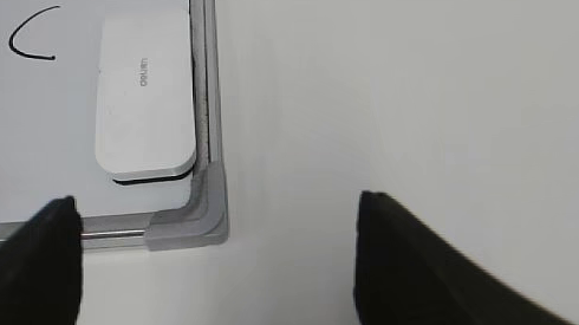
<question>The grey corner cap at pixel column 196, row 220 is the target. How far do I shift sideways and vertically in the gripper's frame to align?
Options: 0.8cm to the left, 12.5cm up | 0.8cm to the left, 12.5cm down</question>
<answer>0.8cm to the left, 12.5cm down</answer>
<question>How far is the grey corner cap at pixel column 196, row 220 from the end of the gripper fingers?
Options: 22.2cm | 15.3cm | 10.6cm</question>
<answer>22.2cm</answer>
